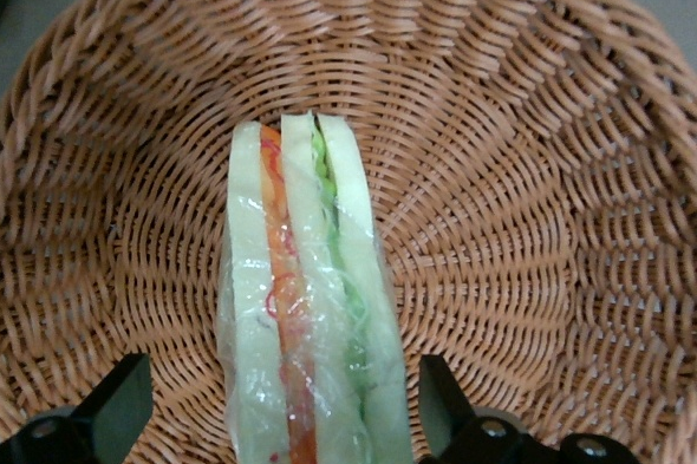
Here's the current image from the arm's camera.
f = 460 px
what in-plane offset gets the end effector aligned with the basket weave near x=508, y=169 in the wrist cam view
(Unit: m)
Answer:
0.093 right, 0.069 up
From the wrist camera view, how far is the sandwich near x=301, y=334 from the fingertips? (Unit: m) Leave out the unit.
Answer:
0.039
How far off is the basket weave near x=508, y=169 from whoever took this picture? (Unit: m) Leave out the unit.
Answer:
0.199
